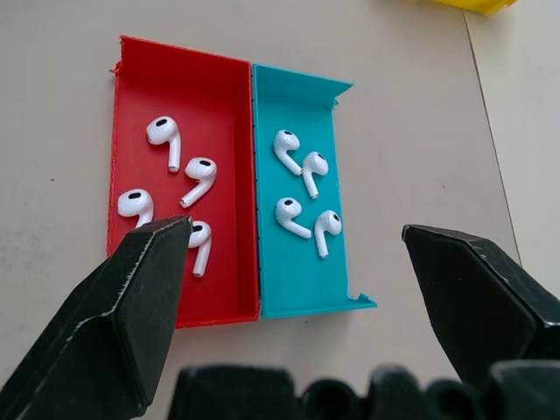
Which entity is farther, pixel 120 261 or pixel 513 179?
pixel 513 179

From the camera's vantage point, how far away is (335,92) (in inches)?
9.61

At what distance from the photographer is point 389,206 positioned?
27.1 centimetres

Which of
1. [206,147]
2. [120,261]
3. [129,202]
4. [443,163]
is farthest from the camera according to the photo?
[443,163]

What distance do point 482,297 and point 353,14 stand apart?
0.307 metres

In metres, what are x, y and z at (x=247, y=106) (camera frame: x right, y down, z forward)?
(-0.017, -0.062, 0.208)

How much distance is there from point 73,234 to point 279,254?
0.387 feet

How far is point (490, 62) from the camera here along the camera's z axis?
36.9 centimetres

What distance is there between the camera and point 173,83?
8.38 inches

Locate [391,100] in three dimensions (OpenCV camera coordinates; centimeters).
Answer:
(10.2, -9.5, 30.0)

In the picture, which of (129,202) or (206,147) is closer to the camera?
(129,202)

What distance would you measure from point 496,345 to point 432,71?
1.077 feet

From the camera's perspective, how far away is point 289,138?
23.0cm

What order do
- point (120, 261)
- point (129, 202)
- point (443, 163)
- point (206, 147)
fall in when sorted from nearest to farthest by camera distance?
point (120, 261) < point (129, 202) < point (206, 147) < point (443, 163)

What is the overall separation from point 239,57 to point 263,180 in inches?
3.78

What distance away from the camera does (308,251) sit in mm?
228

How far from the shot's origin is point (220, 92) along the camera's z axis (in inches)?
8.79

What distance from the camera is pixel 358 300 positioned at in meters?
0.222

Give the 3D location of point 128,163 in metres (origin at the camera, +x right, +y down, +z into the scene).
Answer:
(-0.084, -0.027, 0.197)

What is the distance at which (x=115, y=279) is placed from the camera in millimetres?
63

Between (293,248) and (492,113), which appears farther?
(492,113)

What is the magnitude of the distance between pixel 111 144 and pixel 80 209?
0.040 m

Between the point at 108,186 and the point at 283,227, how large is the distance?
0.351 ft
